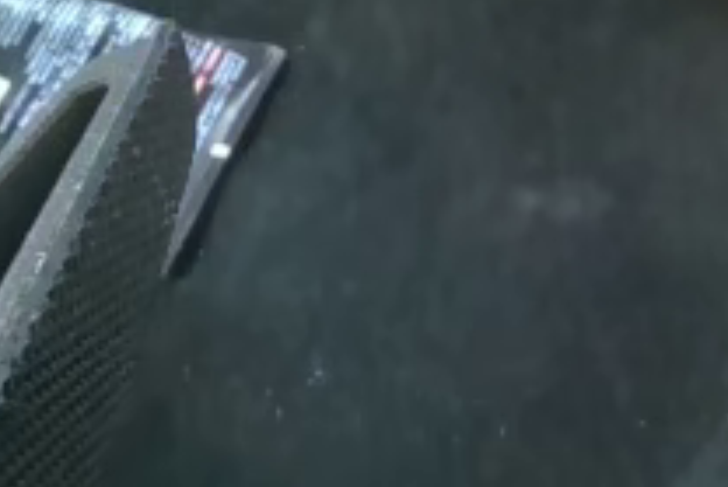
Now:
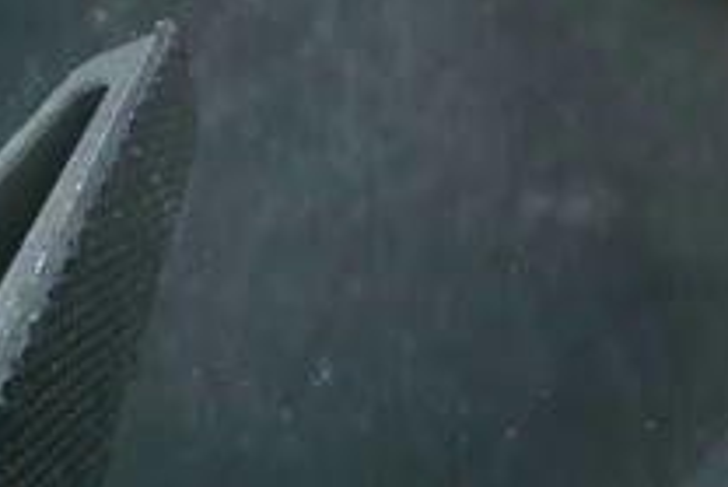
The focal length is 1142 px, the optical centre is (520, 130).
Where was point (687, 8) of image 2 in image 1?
[679, 6]
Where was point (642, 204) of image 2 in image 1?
[633, 202]
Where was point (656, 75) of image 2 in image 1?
[647, 72]
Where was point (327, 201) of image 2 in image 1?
[318, 200]
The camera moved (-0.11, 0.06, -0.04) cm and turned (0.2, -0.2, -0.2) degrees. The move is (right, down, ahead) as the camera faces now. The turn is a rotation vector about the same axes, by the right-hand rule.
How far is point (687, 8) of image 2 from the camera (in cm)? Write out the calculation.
Same point in image 1: (679, 6)
Lens distortion: small
Without the rotation = (679, 6) rotated by (-0.2, 0.2, 0.2) degrees = (683, 11)
Disparity in x = 683 - 687 = -4 px, too small to triangulate
Depth ≈ 33.9 cm
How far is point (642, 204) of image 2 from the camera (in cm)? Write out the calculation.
Same point in image 1: (633, 202)
Lens distortion: small
Without the rotation = (633, 202) rotated by (-0.2, 0.2, 0.2) degrees = (637, 206)
Disparity in x = 637 - 642 = -5 px, too small to triangulate
Depth ≈ 31.4 cm
